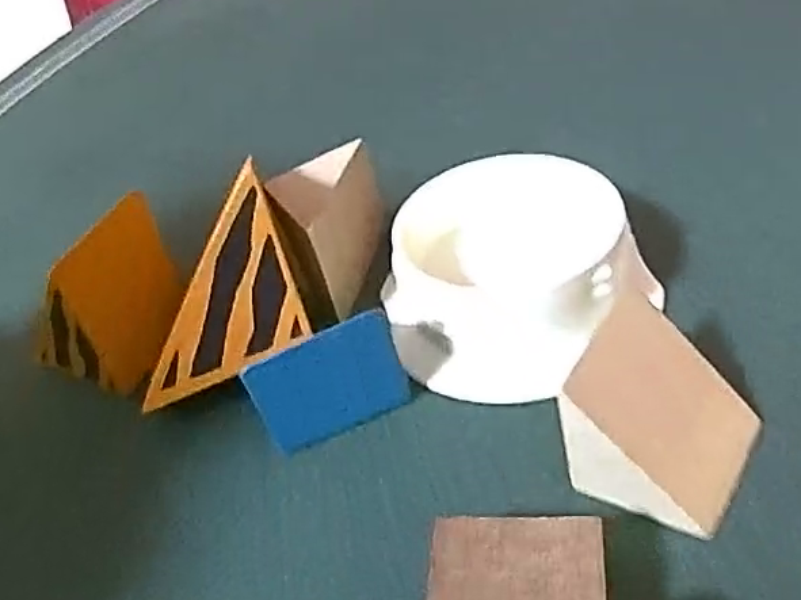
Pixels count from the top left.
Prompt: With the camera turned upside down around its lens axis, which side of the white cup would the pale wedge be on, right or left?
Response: left

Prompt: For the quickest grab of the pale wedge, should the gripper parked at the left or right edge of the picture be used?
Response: right

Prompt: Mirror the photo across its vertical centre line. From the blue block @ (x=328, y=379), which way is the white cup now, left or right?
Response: left

